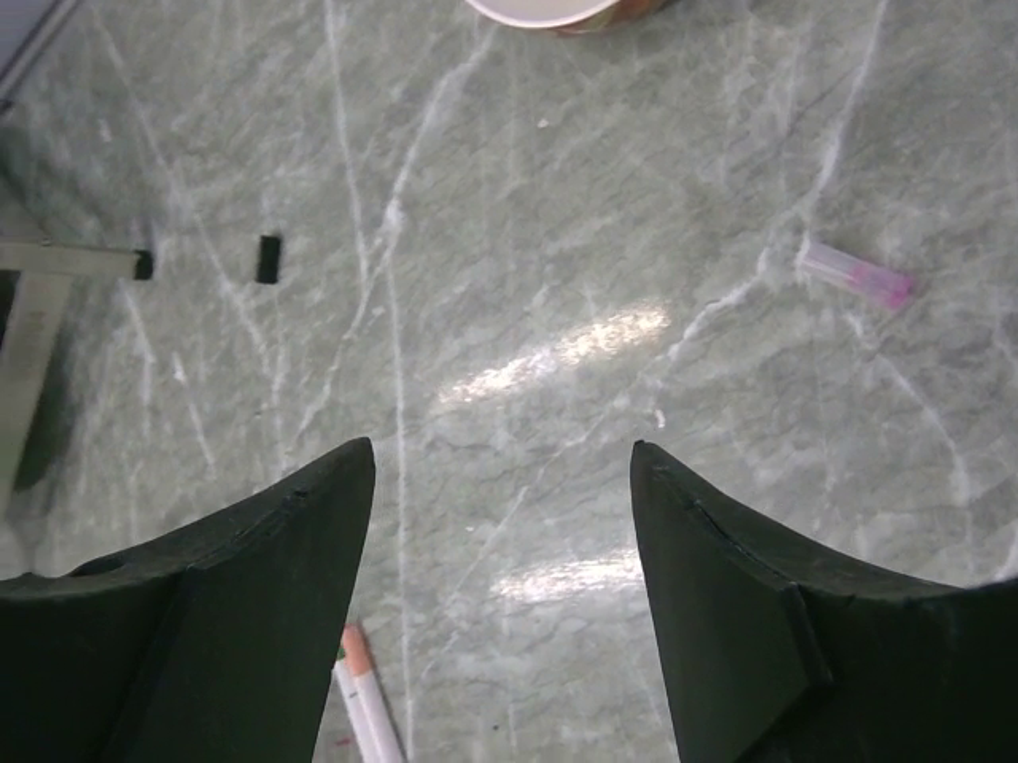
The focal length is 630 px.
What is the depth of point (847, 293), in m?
0.249
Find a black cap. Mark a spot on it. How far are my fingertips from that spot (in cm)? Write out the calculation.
Where the fingertips would meet: at (498, 455), depth ≈ 14.9 cm
Black cap: at (266, 258), depth ≈ 39.9 cm
Forward = object depth - fingertip depth = 39.9 - 14.9 = 25.0 cm
Right of the fingertips ≈ -15.8 cm
Down from the fingertips ≈ -9.5 cm
Total distance = √(forward² + right² + down²) = √(25.0² + (-15.8)² + (-9.5)²) = 31.1 cm
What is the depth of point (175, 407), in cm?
47.3
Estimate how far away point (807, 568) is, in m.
0.075
